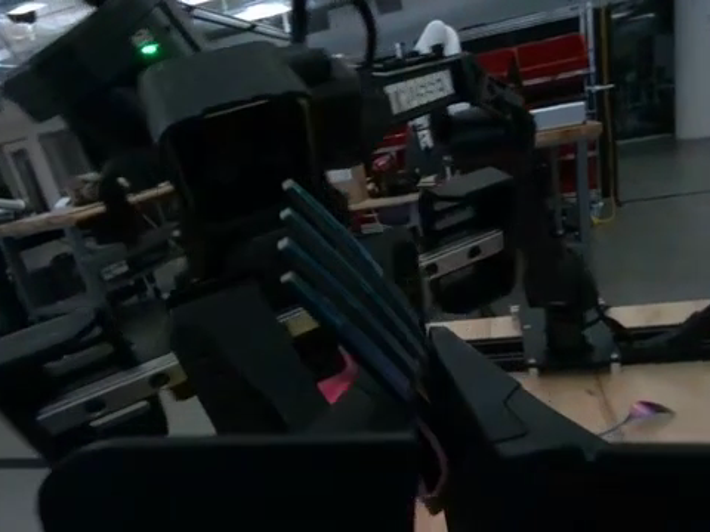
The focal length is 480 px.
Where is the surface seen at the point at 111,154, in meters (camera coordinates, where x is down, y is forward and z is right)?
(-0.044, 0.193, -0.095)

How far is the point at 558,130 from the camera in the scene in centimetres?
219.5

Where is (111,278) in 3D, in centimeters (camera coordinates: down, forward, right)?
(9.5, 367.5, -180.6)

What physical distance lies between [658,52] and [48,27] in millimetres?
5690

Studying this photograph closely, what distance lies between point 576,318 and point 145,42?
2.011 ft

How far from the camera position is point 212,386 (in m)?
0.14

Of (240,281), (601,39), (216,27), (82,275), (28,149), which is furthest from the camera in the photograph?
(28,149)

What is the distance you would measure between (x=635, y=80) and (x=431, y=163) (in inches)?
134.58

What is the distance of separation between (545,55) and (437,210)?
3.84 m

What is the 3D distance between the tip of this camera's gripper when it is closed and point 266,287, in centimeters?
7.4

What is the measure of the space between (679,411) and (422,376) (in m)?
0.59

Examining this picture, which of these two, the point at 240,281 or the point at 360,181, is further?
the point at 360,181

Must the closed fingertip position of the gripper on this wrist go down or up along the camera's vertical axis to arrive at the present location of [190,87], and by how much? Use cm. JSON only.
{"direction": "up", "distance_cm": 7.4}

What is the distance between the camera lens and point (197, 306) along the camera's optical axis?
0.478ft

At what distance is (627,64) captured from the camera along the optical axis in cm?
472.4

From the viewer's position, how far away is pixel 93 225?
138.10 inches

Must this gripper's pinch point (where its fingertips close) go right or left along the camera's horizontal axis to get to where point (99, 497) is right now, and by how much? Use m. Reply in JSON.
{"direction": "left", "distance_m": 0.037}

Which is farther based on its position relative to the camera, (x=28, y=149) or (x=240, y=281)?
(x=28, y=149)

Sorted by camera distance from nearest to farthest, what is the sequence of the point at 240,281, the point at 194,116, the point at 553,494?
1. the point at 553,494
2. the point at 194,116
3. the point at 240,281

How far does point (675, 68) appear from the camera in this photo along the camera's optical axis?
4.64 metres

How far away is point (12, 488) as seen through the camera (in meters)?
2.15

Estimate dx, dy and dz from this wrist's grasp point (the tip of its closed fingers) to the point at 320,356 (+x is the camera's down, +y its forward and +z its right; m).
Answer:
(0.013, 0.066, -0.030)

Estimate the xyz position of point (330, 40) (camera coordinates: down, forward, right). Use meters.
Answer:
(-2.054, 4.389, -0.216)

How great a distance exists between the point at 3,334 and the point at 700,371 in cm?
418.6

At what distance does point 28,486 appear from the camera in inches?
84.25

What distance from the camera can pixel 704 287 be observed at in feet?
7.89

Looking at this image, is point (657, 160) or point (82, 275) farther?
point (657, 160)
